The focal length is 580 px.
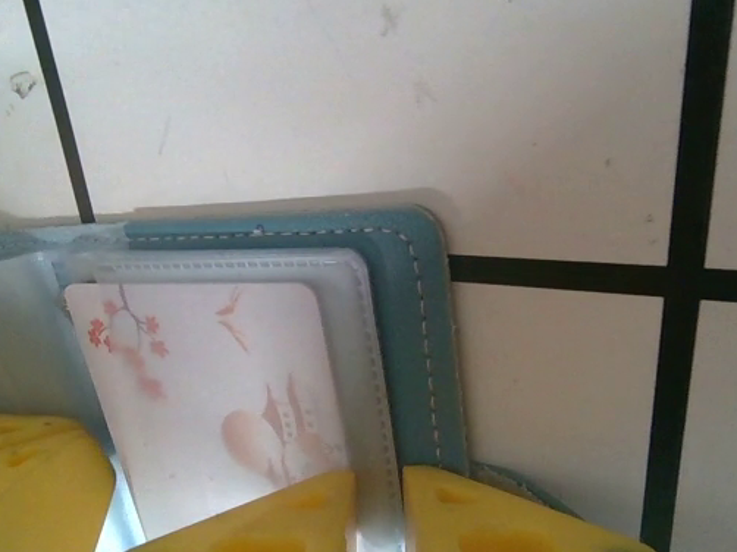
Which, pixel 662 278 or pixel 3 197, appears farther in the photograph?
pixel 3 197

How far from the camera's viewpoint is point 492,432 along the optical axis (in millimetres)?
87

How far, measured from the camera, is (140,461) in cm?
11.1

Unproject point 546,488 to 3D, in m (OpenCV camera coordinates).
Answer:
(0.027, 0.032, 0.086)

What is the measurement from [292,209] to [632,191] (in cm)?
4.7

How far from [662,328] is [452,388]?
0.095ft

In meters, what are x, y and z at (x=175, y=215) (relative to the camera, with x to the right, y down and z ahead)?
(-0.033, -0.010, 0.099)

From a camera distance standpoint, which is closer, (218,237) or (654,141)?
(654,141)

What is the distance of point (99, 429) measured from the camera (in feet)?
0.388

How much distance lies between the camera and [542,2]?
0.213 ft

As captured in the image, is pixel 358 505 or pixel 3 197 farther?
pixel 3 197

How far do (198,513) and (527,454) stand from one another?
6.5cm

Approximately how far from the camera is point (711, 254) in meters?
0.066

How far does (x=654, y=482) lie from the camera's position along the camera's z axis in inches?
3.10

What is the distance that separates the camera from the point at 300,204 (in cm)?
8.8

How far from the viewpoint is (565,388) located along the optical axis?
7.9cm

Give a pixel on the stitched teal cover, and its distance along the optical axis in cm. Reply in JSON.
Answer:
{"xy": [420, 323], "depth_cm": 8.2}
